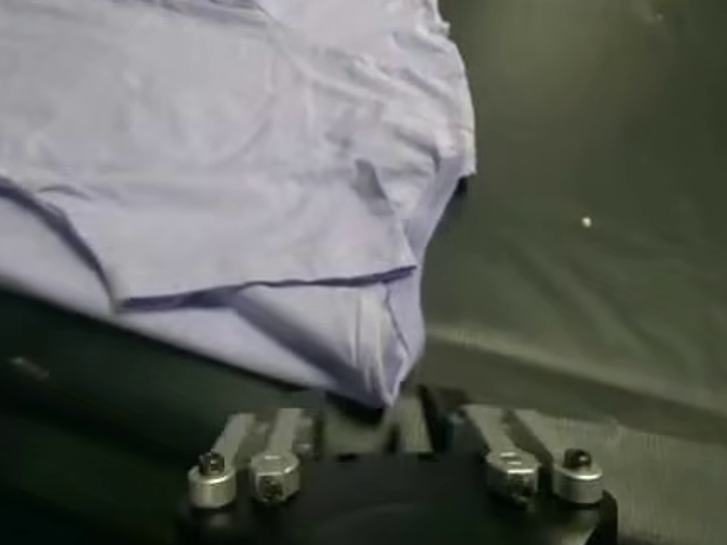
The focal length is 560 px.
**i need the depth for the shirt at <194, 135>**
36.0 centimetres

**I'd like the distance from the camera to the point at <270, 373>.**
26.2 centimetres

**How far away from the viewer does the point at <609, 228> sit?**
34.0 centimetres

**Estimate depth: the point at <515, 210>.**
34.4 centimetres

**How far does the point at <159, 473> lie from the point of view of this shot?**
23.7 centimetres

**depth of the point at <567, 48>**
45.4 centimetres

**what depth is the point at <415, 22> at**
45.7 centimetres

